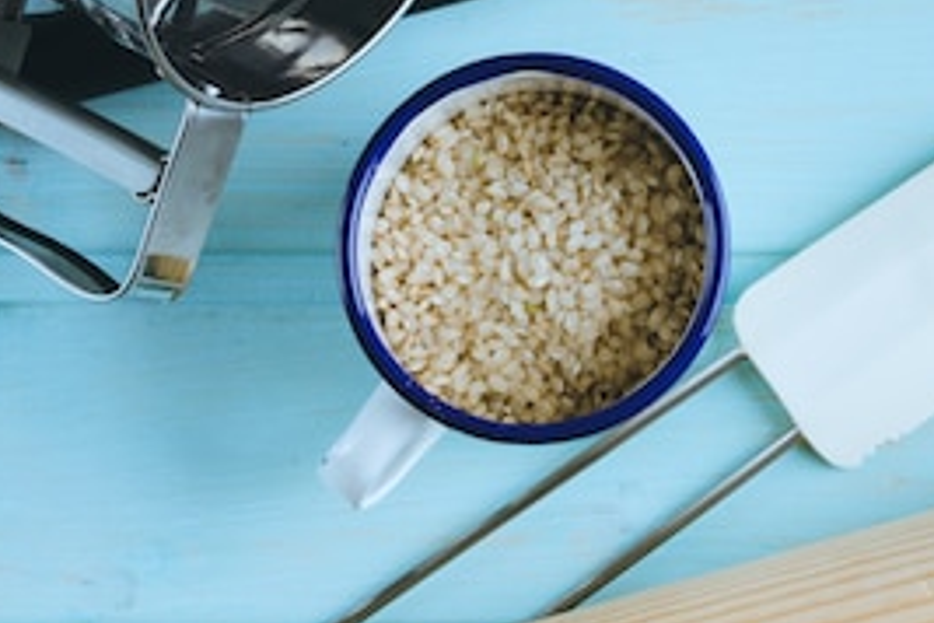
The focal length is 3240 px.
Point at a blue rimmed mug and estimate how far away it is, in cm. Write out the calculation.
Location: (362, 236)
Endpoints: (341, 491), (638, 82)
Size in the image = sqrt((638 - 341)^2 + (491 - 82)^2) = 505 px
Actual size ≈ 11.0 cm
Distance from the camera = focal length * actual size / size in the image = 3240 * 11.0 / 505 = 70.6 cm
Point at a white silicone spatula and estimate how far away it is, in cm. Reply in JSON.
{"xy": [848, 337], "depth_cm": 72.1}
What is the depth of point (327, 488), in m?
0.73
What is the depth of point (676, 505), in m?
0.73
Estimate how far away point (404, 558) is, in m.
0.73
